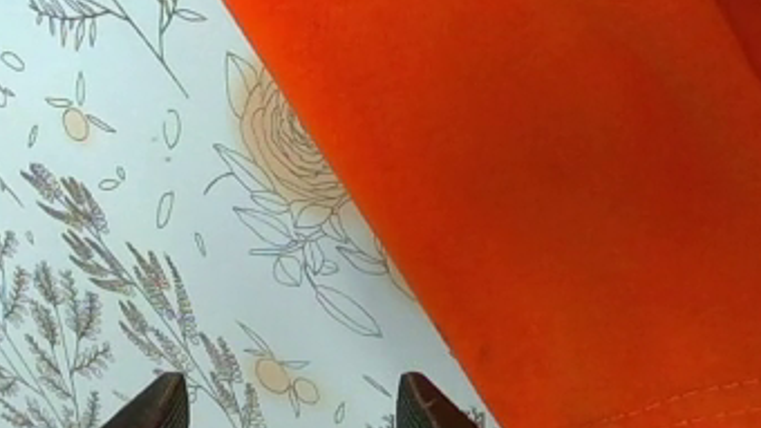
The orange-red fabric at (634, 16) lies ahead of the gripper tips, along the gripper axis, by 5.5 centimetres.
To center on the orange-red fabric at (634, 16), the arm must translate right.
